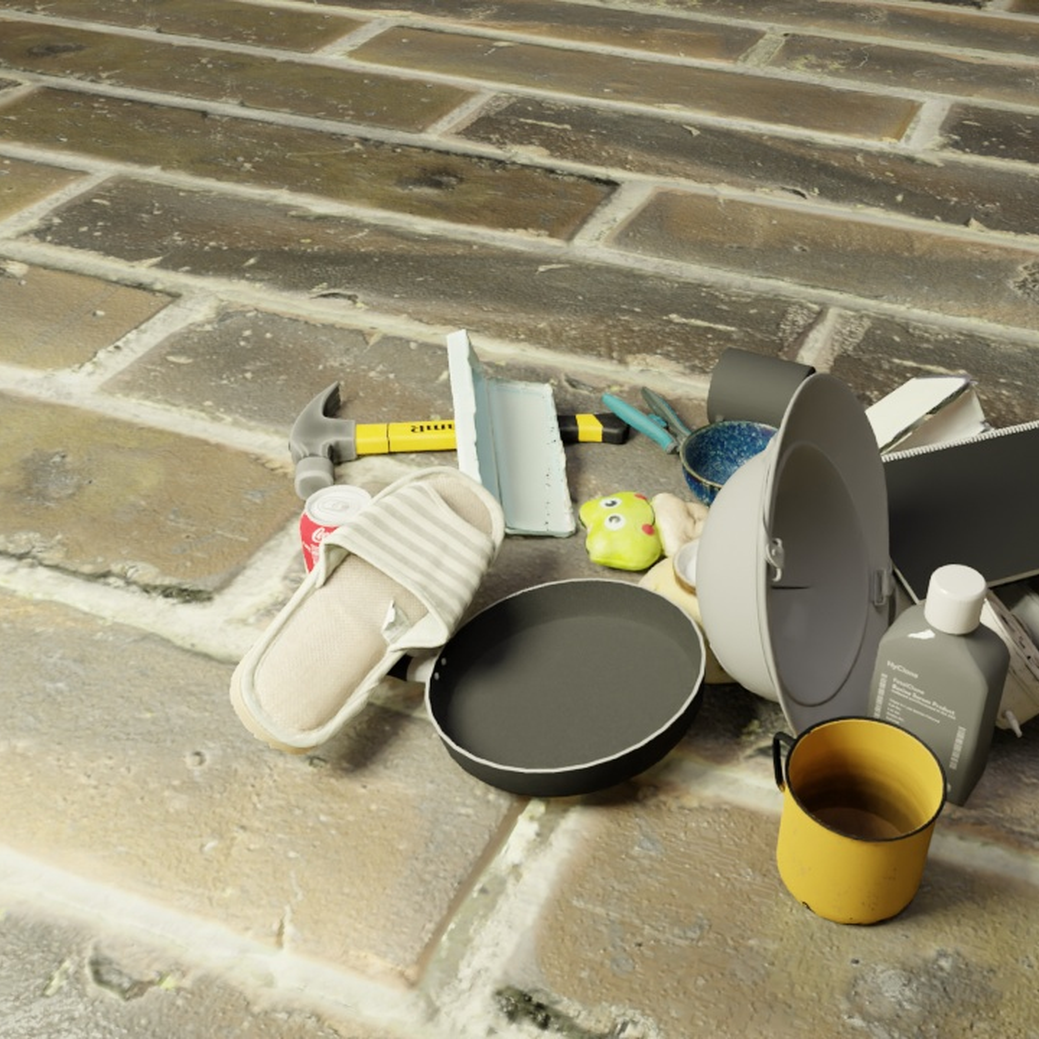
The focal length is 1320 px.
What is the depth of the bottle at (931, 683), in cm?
90.6
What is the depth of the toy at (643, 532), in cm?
114.3
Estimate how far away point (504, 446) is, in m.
1.156
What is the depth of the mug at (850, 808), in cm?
86.1
